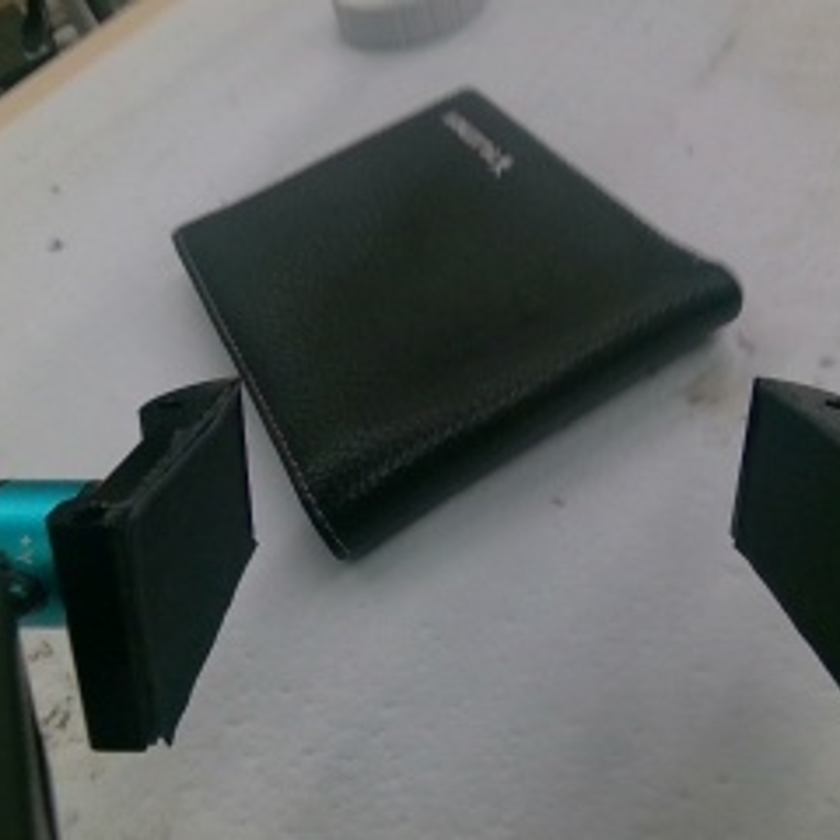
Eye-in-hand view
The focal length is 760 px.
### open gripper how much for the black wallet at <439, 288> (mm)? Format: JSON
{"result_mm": 92}

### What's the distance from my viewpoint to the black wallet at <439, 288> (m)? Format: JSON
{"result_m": 0.171}

